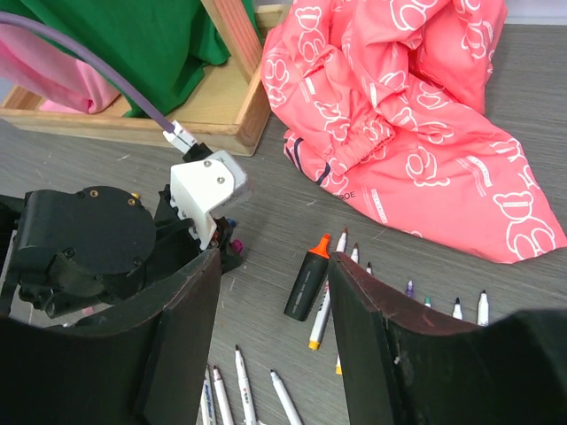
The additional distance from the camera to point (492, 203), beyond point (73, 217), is 0.130 metres.
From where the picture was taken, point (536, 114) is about 0.379 metres away.
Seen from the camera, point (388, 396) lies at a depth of 0.069 metres.
